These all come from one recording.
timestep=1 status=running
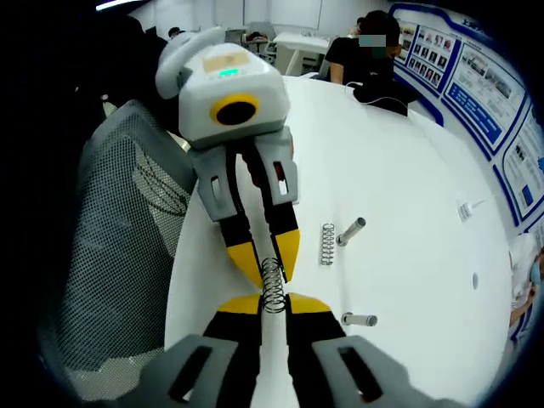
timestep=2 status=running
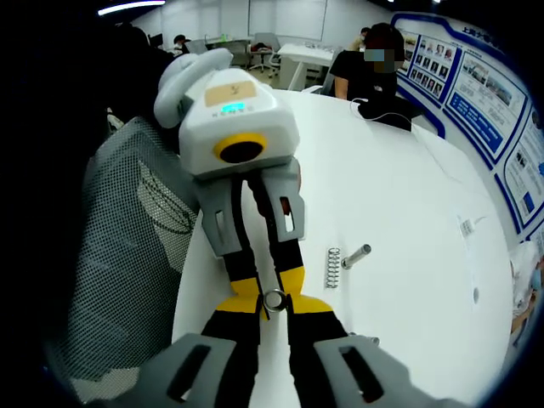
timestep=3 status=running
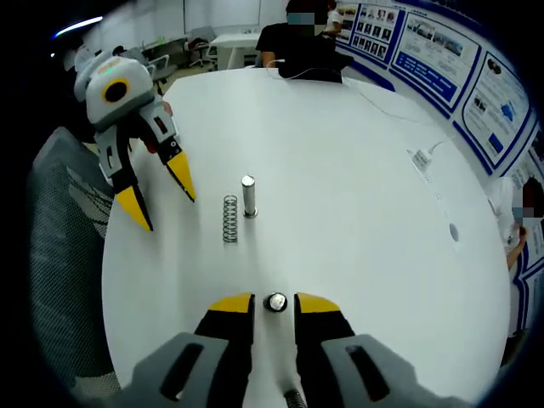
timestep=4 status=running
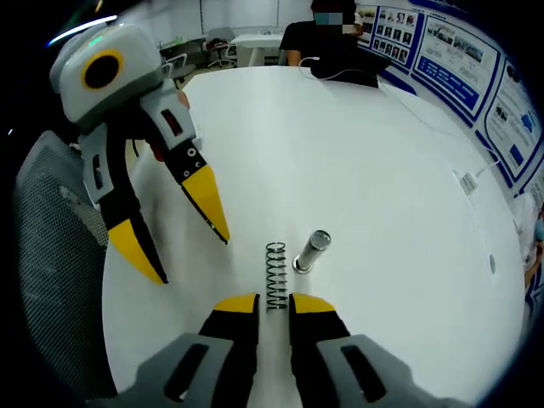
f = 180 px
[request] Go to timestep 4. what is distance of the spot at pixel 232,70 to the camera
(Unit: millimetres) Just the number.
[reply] 409
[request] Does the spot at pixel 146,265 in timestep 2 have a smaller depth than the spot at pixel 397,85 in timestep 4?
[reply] Yes
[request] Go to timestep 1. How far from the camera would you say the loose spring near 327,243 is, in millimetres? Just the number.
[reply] 221
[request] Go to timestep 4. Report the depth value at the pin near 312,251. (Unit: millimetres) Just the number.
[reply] 95
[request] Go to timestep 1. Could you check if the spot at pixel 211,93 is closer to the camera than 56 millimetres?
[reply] No
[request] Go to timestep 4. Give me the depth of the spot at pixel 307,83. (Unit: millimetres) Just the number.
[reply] 348
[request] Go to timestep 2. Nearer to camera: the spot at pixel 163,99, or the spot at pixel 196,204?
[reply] spot at pixel 163,99
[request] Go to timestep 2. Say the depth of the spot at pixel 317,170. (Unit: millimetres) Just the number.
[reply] 313
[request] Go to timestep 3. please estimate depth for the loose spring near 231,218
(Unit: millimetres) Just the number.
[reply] 197
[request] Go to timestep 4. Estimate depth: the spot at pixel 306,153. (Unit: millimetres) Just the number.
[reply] 207
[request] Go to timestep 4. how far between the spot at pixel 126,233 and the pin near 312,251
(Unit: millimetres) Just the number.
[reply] 109
